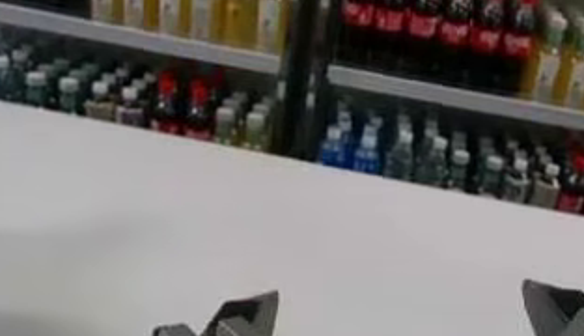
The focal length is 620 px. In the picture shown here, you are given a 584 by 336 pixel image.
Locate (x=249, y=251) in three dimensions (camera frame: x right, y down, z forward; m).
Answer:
(-0.032, 0.067, 0.507)

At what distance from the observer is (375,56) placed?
4.456 ft

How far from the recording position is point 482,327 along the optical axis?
449mm

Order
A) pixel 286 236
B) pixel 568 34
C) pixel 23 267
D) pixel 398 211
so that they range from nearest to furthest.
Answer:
pixel 23 267
pixel 286 236
pixel 398 211
pixel 568 34

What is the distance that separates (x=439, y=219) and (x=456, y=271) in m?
0.092

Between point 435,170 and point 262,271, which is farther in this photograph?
point 435,170

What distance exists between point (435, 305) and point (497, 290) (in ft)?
0.216

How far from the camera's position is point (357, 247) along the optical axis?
20.97 inches

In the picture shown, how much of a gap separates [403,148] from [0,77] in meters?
0.919

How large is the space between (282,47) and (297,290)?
0.972 m

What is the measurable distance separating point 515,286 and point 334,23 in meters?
0.901

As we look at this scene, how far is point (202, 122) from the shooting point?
4.745ft

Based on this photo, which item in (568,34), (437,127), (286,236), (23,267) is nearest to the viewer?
(23,267)

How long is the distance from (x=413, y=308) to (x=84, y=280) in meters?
0.234

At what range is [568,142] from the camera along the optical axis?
1.472 m

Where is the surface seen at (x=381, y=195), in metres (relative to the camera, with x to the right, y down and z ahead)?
(0.093, 0.028, 0.631)

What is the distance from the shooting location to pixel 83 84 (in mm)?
1524

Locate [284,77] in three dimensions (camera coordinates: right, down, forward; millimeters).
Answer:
(-11, -186, 1291)

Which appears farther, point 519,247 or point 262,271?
point 519,247

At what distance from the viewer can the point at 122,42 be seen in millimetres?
1403

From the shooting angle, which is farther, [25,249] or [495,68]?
[495,68]

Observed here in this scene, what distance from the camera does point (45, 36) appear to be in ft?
5.477

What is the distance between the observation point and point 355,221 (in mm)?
574
